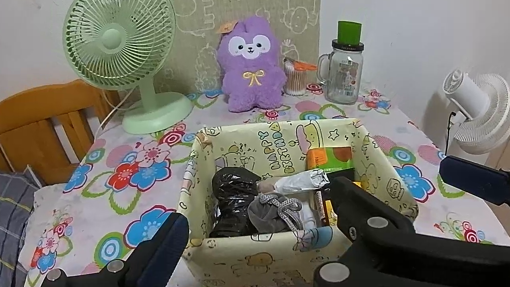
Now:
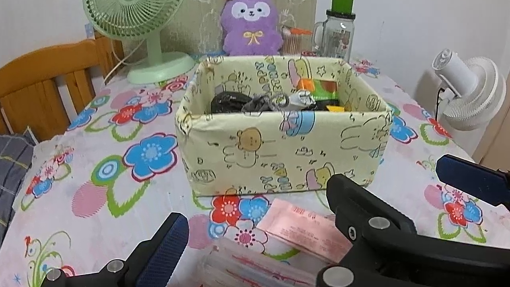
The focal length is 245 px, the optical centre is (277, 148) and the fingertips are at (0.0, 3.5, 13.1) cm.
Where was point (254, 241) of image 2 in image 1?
out of view
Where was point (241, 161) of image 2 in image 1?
[251, 272]
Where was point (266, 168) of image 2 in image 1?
[278, 274]
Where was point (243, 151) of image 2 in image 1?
[253, 266]
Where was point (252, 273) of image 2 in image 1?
out of view
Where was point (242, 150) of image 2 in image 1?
[251, 266]
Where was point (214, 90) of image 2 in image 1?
[214, 165]
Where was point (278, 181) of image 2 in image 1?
[291, 279]
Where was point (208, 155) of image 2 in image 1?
[215, 271]
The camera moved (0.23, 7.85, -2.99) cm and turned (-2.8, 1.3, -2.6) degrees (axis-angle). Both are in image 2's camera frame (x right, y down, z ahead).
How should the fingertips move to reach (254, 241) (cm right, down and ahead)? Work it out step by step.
Match in image 1: out of view, so can't triangulate
Depth by eye ≈ 21.1 cm
Right of the camera ≈ -2.1 cm
Down from the camera ≈ 8.5 cm
From the fingertips = (right, down, depth) − fingertips = (-2.1, 8.5, 21.1) − (0.0, 3.5, 13.1) = (-2.1, 5.0, 8.0) cm
Would the fingertips close on that exact spot? no
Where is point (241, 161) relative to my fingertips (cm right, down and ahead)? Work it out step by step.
Match in image 1: (251, 272)
Lens distortion: too large to triangulate
Depth by eye ≈ 21.1 cm
Right of the camera = (x − centre x) × depth / focal length = (241 − 277) × 21.1 / 245 = -3.1 cm
Down from the camera = (y − centre y) × depth / focal length = (161 − 148) × 21.1 / 245 = 1.1 cm
From the fingertips = (right, down, depth) − fingertips = (-3.1, 1.1, 21.1) − (0.0, 3.5, 13.1) = (-3.1, -2.4, 8.0) cm
Would the fingertips close on that exact spot? no
